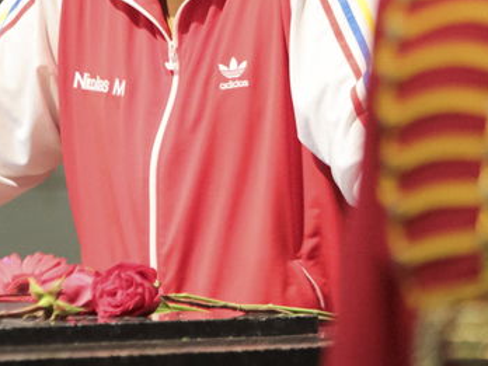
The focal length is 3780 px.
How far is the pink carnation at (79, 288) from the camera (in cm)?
408.2
